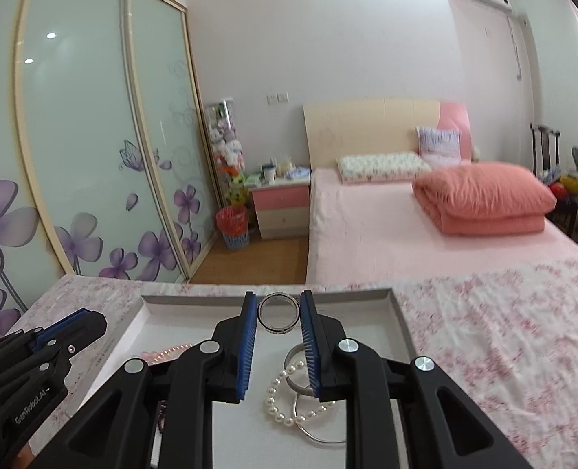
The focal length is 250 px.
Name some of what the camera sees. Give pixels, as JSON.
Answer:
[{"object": "white pearl bracelet", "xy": [279, 398]}, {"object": "silver ring band", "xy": [278, 312]}]

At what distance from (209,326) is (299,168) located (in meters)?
1.875

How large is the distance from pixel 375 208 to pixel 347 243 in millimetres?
373

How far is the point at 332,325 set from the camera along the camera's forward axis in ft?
0.312

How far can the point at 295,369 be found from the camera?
208 millimetres

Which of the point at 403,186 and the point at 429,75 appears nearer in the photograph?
the point at 403,186

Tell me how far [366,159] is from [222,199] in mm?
1316

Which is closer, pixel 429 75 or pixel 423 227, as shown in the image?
pixel 423 227

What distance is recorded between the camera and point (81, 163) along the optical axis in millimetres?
819

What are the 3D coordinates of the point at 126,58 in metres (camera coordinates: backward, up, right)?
(-0.981, 1.061, -0.955)

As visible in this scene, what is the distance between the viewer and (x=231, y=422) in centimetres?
17.2

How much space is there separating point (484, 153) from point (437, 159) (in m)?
0.793

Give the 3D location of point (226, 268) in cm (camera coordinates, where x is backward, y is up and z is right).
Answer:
(-176.1, -24.3, -45.0)

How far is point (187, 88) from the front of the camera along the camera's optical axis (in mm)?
1718

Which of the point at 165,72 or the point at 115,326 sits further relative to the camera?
the point at 165,72

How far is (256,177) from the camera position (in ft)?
6.582

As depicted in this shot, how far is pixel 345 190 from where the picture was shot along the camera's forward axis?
5.068 ft

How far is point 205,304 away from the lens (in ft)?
0.965
